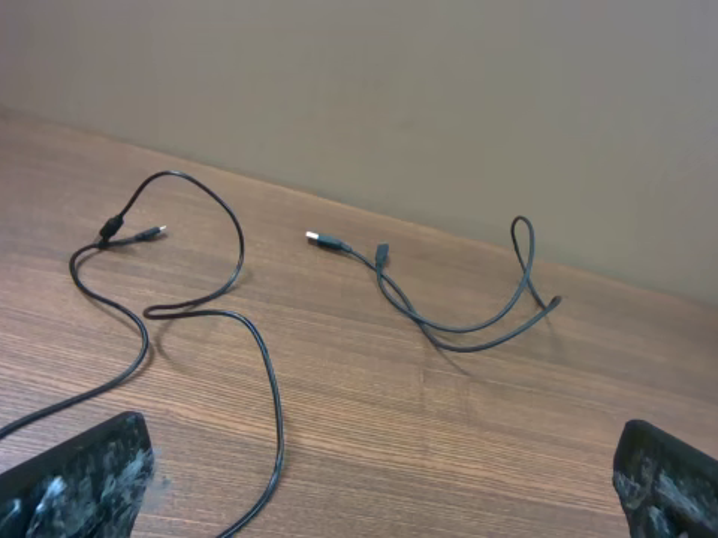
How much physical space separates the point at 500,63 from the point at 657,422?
15.82 inches

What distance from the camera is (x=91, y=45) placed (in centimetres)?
55.3

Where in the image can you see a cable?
(464, 334)

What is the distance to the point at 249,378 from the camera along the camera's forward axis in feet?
1.077

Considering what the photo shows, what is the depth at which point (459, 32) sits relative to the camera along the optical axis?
0.524 m

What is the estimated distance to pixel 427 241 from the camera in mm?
579

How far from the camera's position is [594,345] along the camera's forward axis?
48.1 cm

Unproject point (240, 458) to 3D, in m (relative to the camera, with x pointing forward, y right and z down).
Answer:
(0.277, -0.067, 0.107)

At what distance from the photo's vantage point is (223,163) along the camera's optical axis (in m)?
0.614

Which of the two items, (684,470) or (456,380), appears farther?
(456,380)

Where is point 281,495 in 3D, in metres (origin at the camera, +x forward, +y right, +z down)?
(0.264, -0.041, 0.123)

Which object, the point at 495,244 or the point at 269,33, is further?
the point at 495,244

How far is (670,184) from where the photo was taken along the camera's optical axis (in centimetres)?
59.1

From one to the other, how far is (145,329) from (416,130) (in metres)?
0.384

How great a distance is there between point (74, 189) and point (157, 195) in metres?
0.072

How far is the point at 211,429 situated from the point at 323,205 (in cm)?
34.8

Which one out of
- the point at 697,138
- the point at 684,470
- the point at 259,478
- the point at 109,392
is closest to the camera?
the point at 684,470

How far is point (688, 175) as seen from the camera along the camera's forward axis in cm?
58.4
